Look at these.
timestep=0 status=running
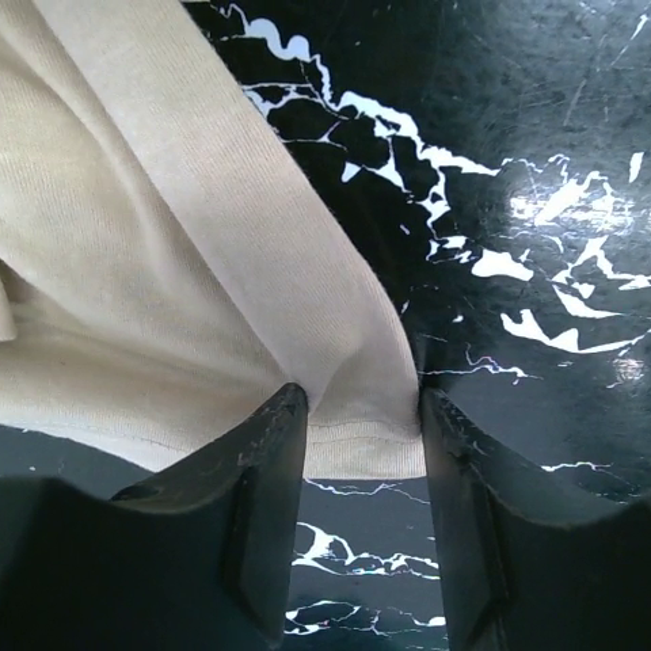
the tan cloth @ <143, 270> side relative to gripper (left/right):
Left.
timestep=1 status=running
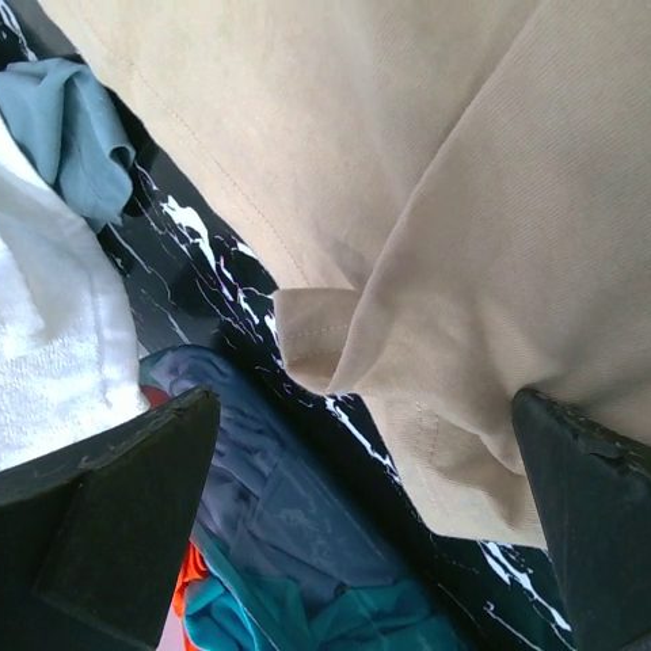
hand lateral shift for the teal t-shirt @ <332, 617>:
Left 1.7 cm.
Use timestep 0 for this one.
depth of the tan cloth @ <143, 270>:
13.3 cm.
